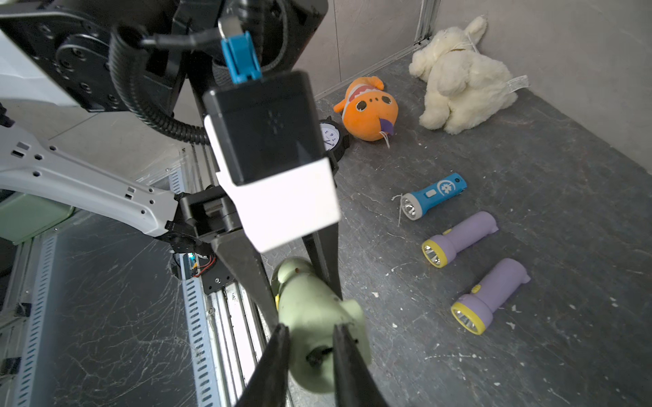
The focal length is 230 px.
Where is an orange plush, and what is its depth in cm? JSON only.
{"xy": [367, 108], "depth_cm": 46.5}
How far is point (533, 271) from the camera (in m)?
0.366
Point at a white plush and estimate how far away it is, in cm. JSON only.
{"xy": [467, 92], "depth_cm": 44.4}
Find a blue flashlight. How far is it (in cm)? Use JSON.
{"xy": [417, 201], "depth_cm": 40.7}
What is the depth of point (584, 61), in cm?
41.2
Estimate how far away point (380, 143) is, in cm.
53.0
